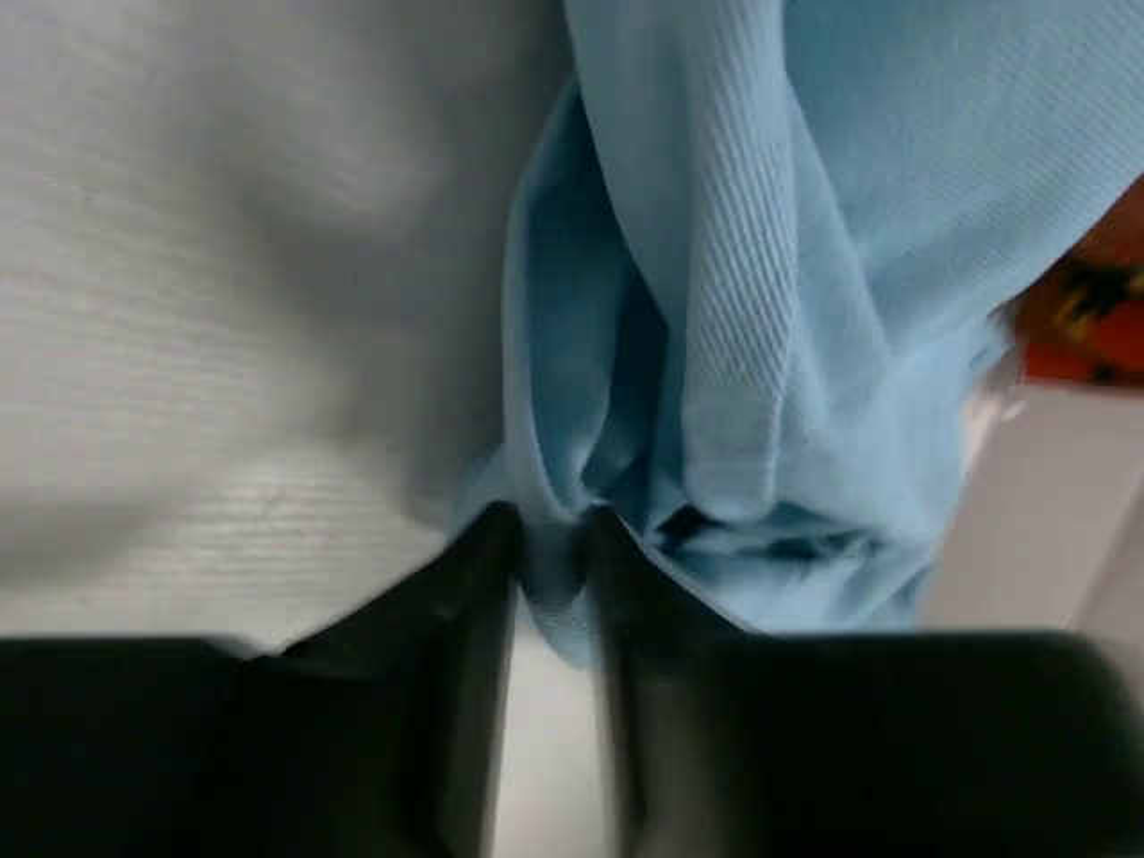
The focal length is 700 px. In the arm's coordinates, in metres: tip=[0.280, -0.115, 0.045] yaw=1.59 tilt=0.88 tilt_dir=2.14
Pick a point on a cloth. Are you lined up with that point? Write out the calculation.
Cloth: pixel (783, 204)
Where the gripper would land if lowered vertically: (442, 456)
Gap right in the image ≈ 0.032 m
Gap up in the image ≈ 0.063 m
Image right, in the arm's axes = (cos(yaw), sin(yaw)) = (cos(1.59), sin(1.59)) = (-0.019, 1.000)
Image up, in the arm's axes = (-sin(yaw), cos(yaw)) = (-1.000, -0.019)
Move = gap right × image right + gap up × image up = 0.032 × (-0.019, 1.000) + 0.063 × (-1.000, -0.019) = (-0.064, 0.031) m
Target = tip + move = (0.280, -0.115) + (-0.064, 0.031) = (0.216, -0.084) m
Distance to move = √((-0.064)² + 0.031²) = 0.071 m
Lined up (within 0.02 m)? 0.071 ≥ 0.02, so no
